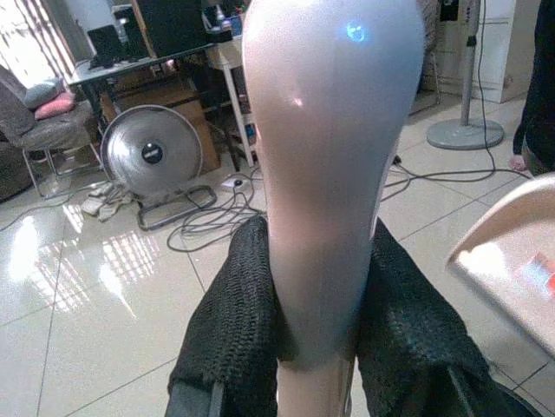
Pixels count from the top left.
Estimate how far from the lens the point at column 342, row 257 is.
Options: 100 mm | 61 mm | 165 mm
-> 61 mm
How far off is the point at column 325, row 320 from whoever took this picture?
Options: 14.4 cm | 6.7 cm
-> 6.7 cm
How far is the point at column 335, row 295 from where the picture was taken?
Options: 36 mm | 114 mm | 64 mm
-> 64 mm
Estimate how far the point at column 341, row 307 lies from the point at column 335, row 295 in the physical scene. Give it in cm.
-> 0.4 cm
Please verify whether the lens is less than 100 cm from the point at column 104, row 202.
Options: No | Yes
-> No
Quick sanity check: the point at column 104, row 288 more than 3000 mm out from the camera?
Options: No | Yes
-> No
